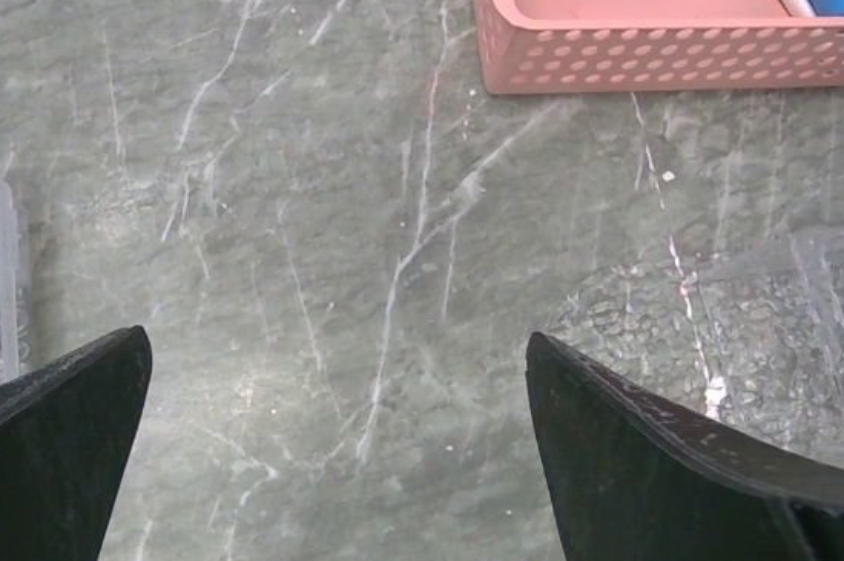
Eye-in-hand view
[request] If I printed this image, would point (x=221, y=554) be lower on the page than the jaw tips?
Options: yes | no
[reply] yes
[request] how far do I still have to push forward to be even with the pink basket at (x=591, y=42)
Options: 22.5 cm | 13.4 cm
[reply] 22.5 cm
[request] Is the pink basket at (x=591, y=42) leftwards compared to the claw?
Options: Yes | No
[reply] No
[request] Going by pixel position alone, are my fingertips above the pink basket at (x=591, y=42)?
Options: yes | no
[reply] no
